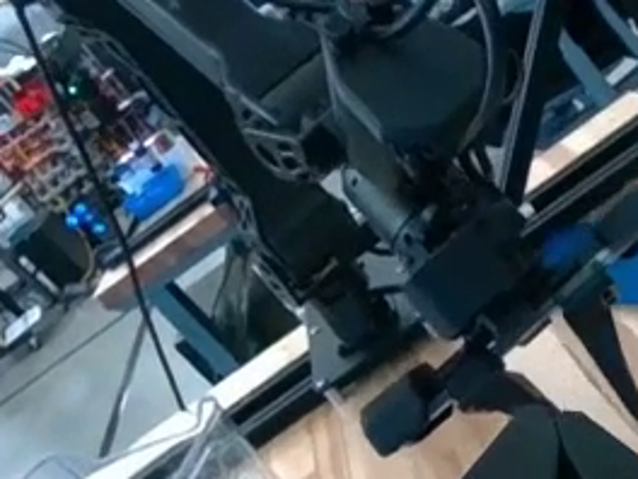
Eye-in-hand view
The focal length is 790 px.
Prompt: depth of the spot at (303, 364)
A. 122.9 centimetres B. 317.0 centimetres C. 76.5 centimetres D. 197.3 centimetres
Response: C

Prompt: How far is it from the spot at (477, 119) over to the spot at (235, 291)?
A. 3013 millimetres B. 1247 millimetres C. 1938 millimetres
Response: C

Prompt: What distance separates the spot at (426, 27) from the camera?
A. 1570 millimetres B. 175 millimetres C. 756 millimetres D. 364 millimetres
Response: D

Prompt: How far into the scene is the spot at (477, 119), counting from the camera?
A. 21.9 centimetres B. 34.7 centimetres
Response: B

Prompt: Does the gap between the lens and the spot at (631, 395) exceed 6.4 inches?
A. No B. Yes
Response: B

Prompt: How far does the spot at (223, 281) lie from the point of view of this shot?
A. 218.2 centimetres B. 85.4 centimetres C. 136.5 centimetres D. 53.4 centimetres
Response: A

